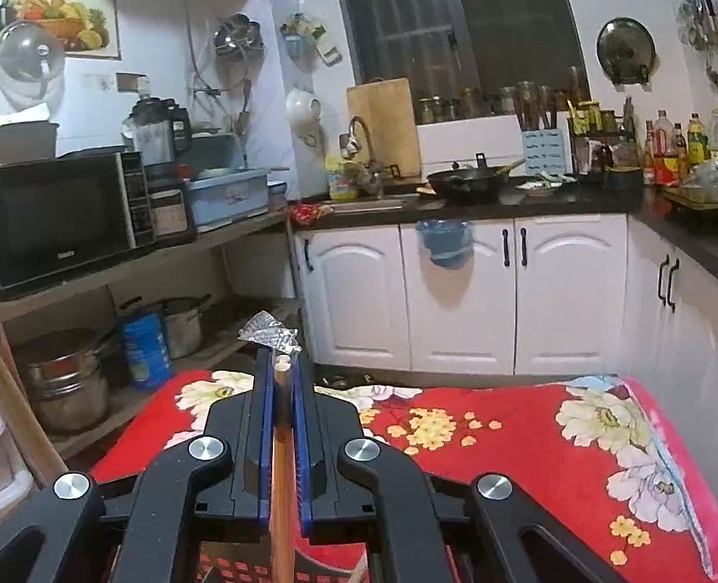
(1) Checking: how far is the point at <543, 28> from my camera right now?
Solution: 1.59 m
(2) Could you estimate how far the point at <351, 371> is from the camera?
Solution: 1.77 m
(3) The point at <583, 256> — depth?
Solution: 1.29 m
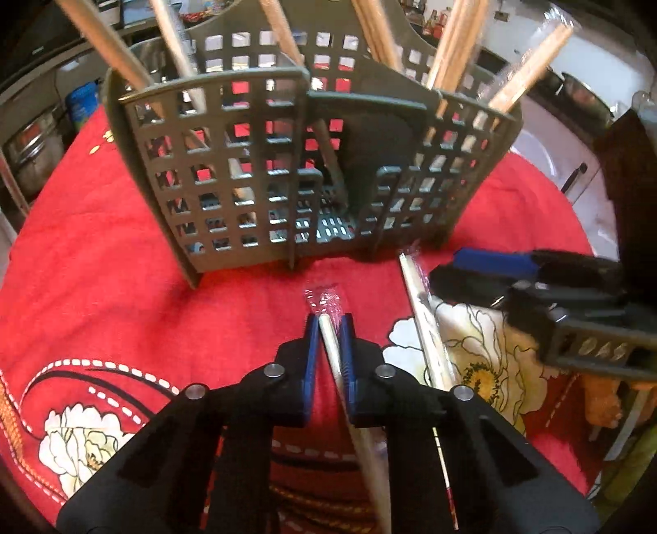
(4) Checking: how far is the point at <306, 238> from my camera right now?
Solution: 0.13 m
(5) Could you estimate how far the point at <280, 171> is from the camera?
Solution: 0.09 m
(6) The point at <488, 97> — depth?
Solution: 0.10 m
